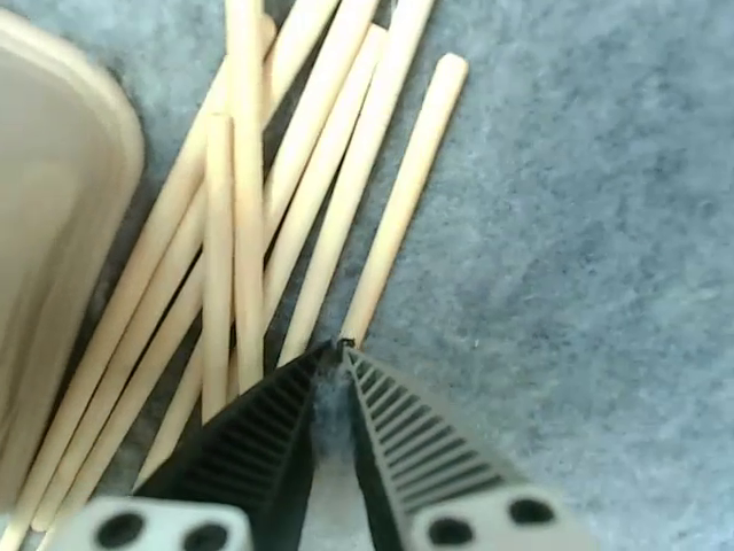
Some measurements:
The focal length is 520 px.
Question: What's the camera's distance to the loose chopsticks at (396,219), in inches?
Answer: about 4.5 inches

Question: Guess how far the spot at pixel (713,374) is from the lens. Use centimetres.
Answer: about 13.9 centimetres

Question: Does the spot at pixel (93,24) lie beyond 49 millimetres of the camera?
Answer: yes

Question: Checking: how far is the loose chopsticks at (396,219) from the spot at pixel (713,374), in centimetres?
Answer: about 9.8 centimetres

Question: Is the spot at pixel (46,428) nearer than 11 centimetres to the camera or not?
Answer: no

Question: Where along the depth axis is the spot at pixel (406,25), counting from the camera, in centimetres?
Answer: about 9.4 centimetres

